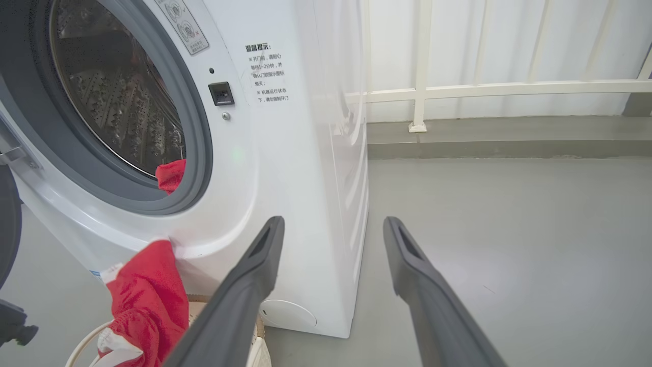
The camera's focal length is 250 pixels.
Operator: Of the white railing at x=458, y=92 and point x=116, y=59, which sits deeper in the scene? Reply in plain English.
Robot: It's the white railing at x=458, y=92.
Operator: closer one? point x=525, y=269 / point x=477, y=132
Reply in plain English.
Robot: Point x=525, y=269, I think.
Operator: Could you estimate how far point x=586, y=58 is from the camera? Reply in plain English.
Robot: The camera is 35 in from point x=586, y=58.
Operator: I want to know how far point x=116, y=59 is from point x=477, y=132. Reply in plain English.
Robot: roughly 49 in
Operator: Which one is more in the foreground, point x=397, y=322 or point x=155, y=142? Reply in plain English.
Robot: Point x=397, y=322, it seems.
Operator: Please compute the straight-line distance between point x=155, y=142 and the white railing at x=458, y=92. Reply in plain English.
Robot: roughly 44 in
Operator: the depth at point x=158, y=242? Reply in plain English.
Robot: I'd say 16 in.
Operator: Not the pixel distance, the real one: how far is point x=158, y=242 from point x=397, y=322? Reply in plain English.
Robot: It's about 19 in.
